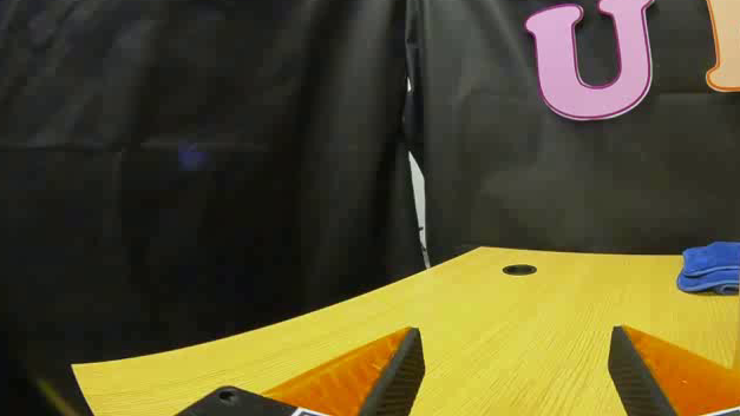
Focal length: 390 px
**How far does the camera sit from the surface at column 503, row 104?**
783 mm

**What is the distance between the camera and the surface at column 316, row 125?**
767 mm

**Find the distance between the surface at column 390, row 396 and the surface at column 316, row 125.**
712 mm

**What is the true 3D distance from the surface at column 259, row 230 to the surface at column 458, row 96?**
545 mm

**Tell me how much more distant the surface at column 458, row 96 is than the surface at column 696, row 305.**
516 mm

